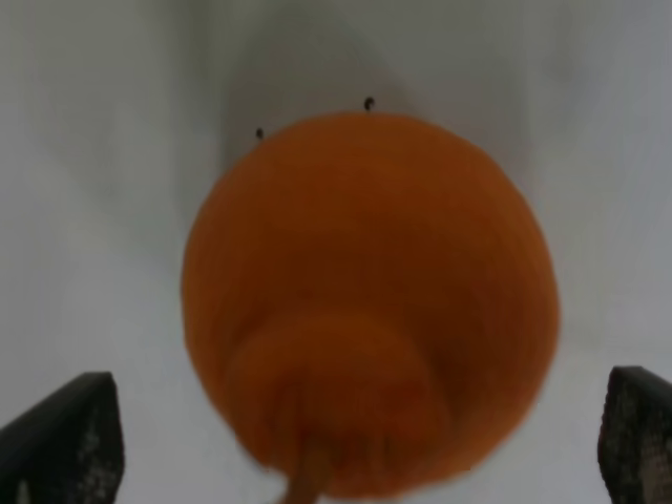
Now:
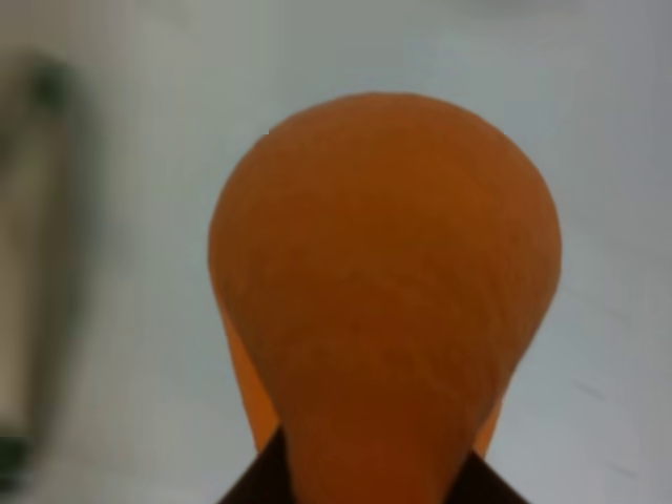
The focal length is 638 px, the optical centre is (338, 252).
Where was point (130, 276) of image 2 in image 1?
out of view
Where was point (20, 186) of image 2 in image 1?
out of view
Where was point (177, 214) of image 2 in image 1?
out of view
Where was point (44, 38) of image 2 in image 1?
out of view
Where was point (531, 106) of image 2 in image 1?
out of view
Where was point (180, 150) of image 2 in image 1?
out of view
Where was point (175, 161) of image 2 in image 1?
out of view
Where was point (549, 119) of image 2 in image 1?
out of view
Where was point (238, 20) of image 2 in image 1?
out of view
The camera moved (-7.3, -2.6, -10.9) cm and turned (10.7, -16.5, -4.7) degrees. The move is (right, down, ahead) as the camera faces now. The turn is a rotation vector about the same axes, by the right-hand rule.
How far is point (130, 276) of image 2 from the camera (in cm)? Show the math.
Same point in image 1: out of view, so can't triangulate
Depth by eye ≈ 31.6 cm
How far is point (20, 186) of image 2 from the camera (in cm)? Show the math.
Same point in image 1: out of view, so can't triangulate
Depth by eye ≈ 30.7 cm
